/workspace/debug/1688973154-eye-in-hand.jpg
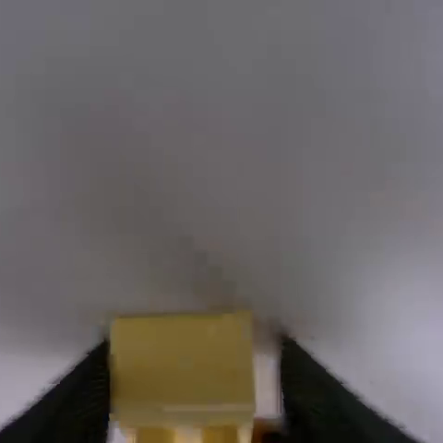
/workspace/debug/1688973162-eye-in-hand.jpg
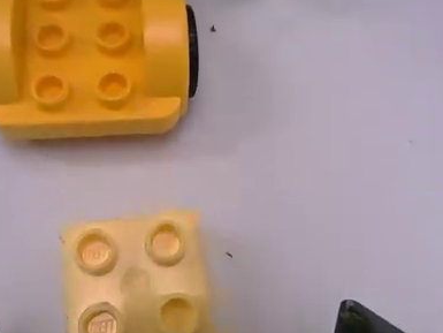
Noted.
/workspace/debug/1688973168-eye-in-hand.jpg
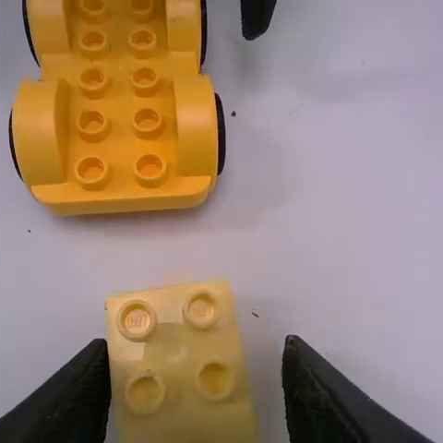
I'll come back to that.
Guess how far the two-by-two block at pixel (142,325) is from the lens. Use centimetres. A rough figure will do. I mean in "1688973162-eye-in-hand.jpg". About 10 cm
